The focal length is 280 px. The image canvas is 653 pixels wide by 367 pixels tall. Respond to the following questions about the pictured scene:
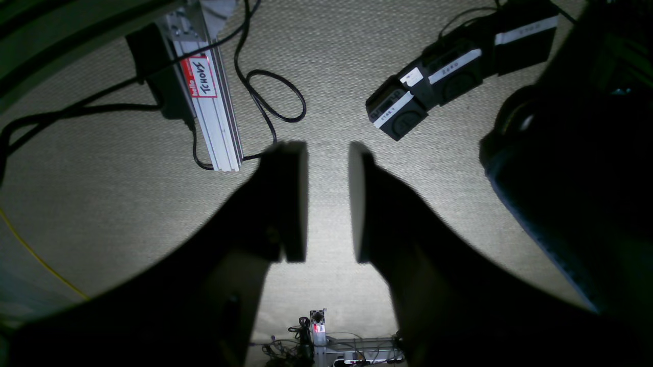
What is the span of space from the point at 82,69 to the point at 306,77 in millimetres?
481

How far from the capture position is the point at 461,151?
29.27 inches

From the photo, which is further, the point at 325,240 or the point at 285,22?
the point at 325,240

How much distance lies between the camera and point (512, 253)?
1.051 meters

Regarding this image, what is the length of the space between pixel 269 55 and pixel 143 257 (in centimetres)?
86.8

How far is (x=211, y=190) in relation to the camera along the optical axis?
81.7cm

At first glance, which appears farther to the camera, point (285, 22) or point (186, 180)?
point (186, 180)

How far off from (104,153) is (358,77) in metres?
0.679

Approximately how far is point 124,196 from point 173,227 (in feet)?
0.549

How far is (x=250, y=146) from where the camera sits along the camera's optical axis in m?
0.704

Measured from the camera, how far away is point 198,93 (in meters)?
0.537

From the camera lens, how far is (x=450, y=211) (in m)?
0.885

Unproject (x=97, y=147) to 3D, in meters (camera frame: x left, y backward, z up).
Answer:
(0.594, -0.716, 0.094)

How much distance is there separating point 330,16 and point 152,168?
0.604 m

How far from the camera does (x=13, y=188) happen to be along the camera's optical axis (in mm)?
782

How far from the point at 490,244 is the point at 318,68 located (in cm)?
86.9

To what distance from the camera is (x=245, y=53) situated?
22.24 inches

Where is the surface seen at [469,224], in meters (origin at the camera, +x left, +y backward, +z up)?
(-0.472, -0.930, -0.135)

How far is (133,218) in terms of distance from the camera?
2.874 ft

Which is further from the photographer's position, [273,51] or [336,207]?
[336,207]

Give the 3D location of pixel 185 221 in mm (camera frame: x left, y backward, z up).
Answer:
(452, -890, -120)
